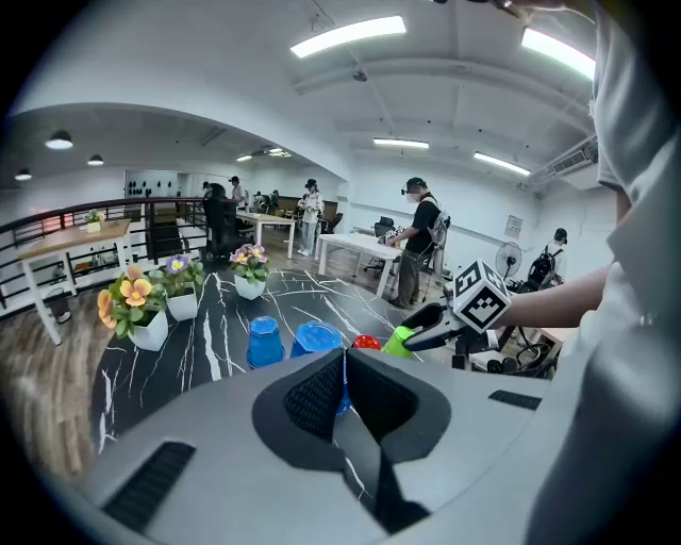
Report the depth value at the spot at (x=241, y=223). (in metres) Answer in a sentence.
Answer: The camera is separated from the spot at (x=241, y=223) by 2.543 metres.
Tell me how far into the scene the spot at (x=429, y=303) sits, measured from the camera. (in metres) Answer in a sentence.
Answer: Relative to the camera, the spot at (x=429, y=303) sits at a depth of 0.304 metres.
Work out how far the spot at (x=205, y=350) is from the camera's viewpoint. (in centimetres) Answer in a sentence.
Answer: From the lens, the spot at (x=205, y=350) is about 23.7 centimetres away.
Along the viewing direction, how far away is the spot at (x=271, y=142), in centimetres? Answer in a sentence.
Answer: In camera coordinates, the spot at (x=271, y=142) has a depth of 228.3 centimetres.
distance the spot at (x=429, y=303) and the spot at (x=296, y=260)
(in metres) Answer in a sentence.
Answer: The vector from the spot at (x=429, y=303) to the spot at (x=296, y=260) has a length of 2.943 metres.
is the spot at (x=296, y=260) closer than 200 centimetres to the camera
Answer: Nope.
